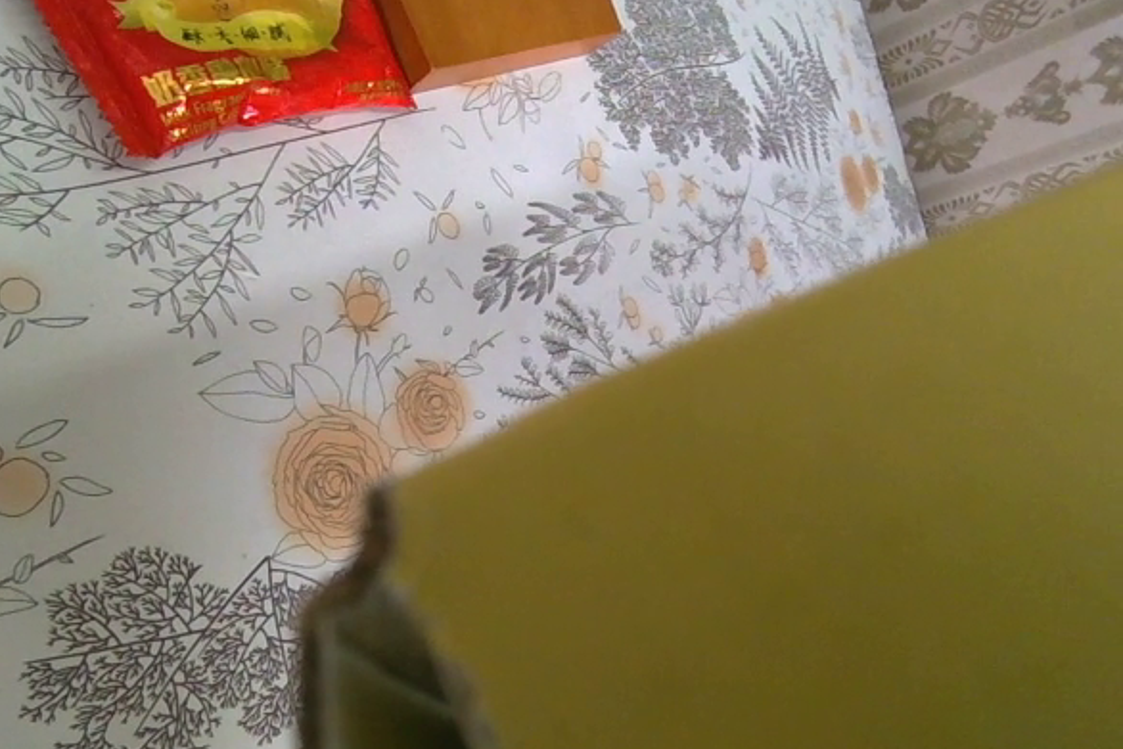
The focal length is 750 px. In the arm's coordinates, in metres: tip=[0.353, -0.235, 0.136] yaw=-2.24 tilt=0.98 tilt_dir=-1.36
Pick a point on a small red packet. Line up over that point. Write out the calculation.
Small red packet: at (184, 58)
Where the gripper would land: (187, 667)
Offset right in the picture ≈ -0.023 m
Offset up in the picture ≈ 0.145 m
Picture right, in the arm's axes = (cos(yaw), sin(yaw)) = (cos(-2.24), sin(-2.24)) = (-0.620, -0.784)
Picture up, in the arm's axes = (-sin(yaw), cos(yaw)) = (0.784, -0.620)
Move = offset right · picture right + offset up · picture up = -0.023 · (-0.620, -0.784) + 0.145 · (0.784, -0.620) = (0.128, -0.072) m
New position = tip + move = (0.353, -0.235) + (0.128, -0.072) = (0.481, -0.307) m
Length of the move = √(0.128² + (-0.072)²) = 0.147 m
Lined up before the move (within 0.02 m)? 0.147 ≥ 0.02, so no
